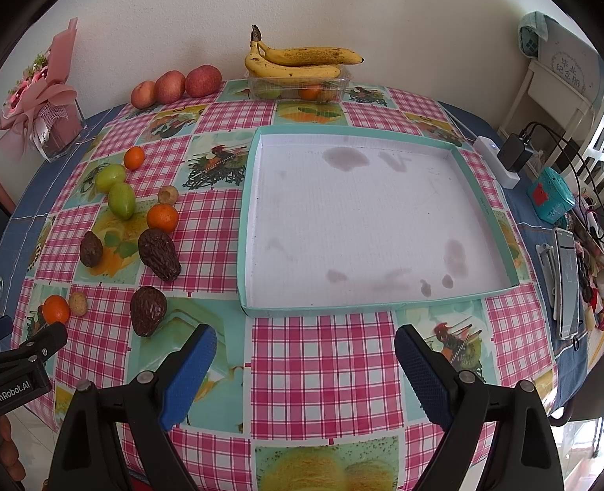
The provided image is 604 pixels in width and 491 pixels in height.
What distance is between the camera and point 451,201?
0.879ft

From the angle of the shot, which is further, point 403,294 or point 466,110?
point 466,110

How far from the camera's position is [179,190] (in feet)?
0.868

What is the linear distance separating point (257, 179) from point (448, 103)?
0.566 m

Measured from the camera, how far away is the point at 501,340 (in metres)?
0.179

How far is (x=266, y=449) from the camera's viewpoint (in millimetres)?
131

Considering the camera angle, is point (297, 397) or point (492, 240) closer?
point (297, 397)

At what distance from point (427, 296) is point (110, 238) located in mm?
359

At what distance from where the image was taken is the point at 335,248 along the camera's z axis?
0.741ft

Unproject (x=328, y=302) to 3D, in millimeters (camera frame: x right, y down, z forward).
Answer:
(23, 48, 200)

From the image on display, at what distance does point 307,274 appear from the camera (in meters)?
0.212

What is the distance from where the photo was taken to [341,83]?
1.096ft

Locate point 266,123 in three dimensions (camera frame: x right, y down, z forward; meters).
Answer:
(-0.053, -0.183, 0.327)

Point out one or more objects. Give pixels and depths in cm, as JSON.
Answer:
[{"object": "tray", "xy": [249, 210], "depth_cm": 23.4}]

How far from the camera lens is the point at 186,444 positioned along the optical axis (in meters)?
0.125

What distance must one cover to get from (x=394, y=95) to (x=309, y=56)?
21.6 centimetres

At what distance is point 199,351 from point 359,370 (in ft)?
0.440
